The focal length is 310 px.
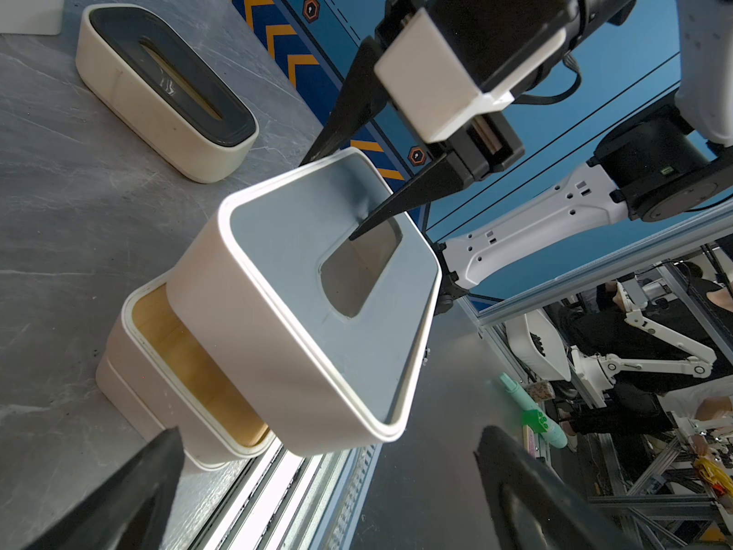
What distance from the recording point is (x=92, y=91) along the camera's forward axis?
32.1cm

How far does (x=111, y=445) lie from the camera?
0.721 ft

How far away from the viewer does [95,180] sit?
0.945 ft

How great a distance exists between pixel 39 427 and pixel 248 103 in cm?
51.1

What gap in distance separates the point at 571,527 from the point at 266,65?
2.547 ft

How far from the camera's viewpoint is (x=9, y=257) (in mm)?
217

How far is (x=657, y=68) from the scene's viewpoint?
1.816ft

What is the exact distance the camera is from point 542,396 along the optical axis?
78.1cm

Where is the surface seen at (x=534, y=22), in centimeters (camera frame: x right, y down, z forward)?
(4.3, -6.1, 8.4)

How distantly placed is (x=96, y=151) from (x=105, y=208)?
0.070 m

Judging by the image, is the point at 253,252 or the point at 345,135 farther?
the point at 345,135

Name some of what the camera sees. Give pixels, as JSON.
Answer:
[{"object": "bamboo-lidded box", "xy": [188, 361]}]

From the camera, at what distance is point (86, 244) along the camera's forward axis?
0.259 metres

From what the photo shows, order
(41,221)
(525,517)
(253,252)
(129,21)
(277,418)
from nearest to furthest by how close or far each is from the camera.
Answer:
(525,517) < (253,252) < (277,418) < (41,221) < (129,21)

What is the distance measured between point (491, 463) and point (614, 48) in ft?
2.366

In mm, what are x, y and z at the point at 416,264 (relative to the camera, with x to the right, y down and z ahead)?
(36, -8, 238)

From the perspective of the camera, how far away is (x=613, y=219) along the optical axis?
0.380 metres

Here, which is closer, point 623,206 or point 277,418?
point 277,418
